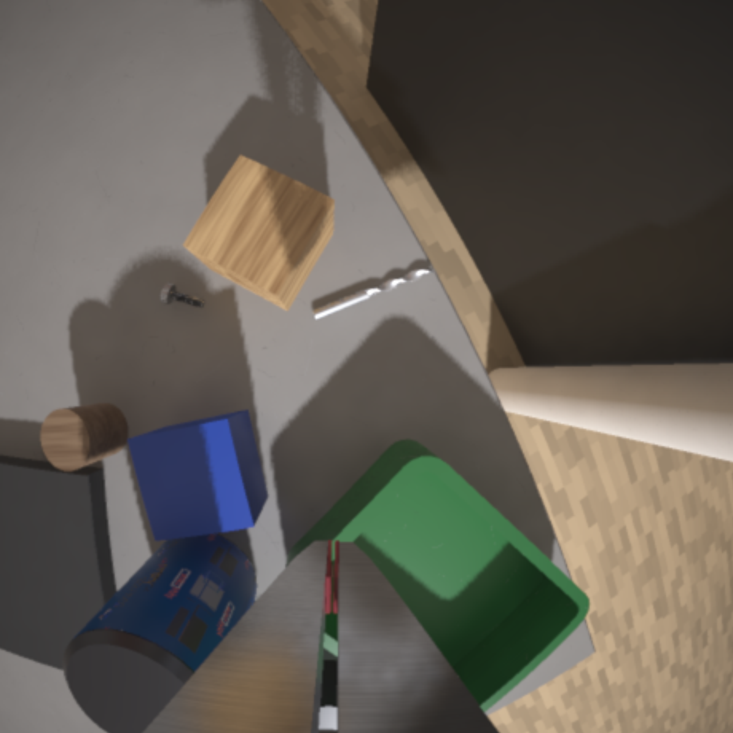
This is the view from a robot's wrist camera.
**Question:** Work out how far the bolt at [179, 297] is from the camera's viewpoint.
A. 80mm
B. 229mm
C. 48mm
D. 136mm
**Answer:** B

**Question:** Could you estimate how far the cylinder at [83, 435] is from the camera?
A. 186mm
B. 482mm
C. 299mm
**Answer:** A

**Question:** Would you say point [623, 563] is behind point [45, 504], depth-wise, from the camera's view?
A. No
B. Yes
**Answer:** B

**Question:** How far is the can at [158, 631] from where the picture was taken?
A. 298mm
B. 195mm
C. 127mm
D. 83mm
**Answer:** C

**Question:** Which object lies further away from the lens, the cube at [199, 477] or the bin at [454, 569]?
A. the bin
B. the cube
**Answer:** A

**Question:** In this picture, how far from the camera is point [365, 443]?
A. 138mm
B. 245mm
C. 435mm
**Answer:** B

**Question:** Who's farther from the camera here, point [301, 223] or point [606, 673]?
A. point [606, 673]
B. point [301, 223]
**Answer:** A

**Question:** Is point [687, 362] farther from the camera than point [112, 501]?
A. No
B. Yes
**Answer:** B

